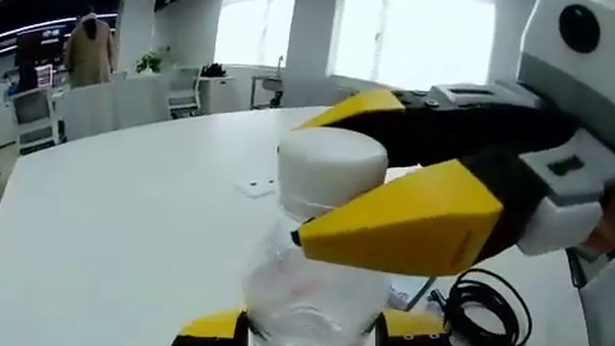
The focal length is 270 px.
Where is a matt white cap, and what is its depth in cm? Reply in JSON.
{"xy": [327, 165], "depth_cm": 6.8}
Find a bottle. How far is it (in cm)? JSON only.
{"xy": [313, 311], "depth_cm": 8.3}
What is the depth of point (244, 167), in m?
0.515
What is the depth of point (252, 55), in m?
3.496
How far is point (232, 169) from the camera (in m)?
0.502
